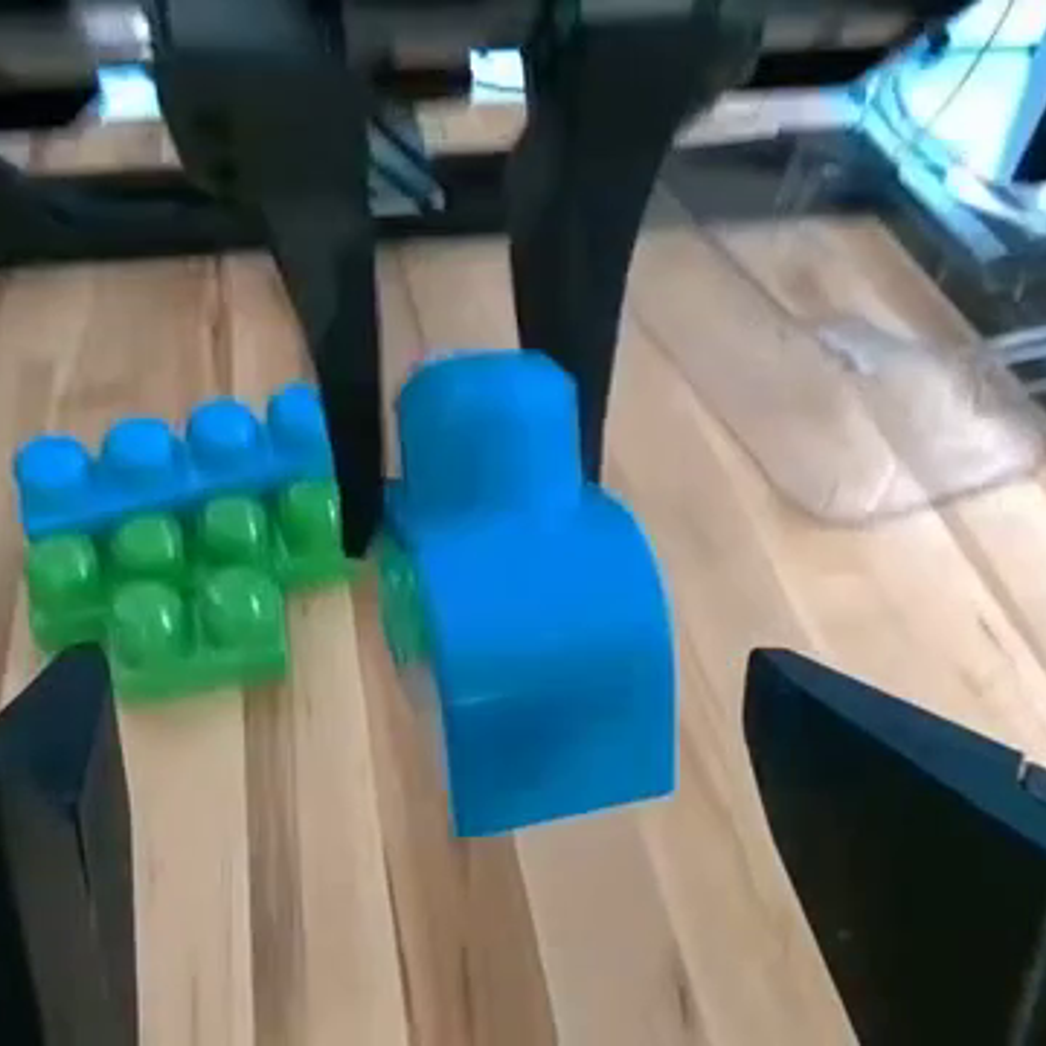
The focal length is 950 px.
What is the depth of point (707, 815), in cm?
32.6
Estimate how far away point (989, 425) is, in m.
0.406
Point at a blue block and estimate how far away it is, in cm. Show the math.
Location: (161, 475)
Opposite edges: (162, 422), (180, 508)
Size in pixels = sqrt((180 - 162)**2 + (508 - 422)**2) = 88 px
True size ~ 3.5 cm
Depth = focal length * true size / size in pixels = 950 * 3.5 / 88 = 37.8 cm
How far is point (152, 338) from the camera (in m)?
0.491
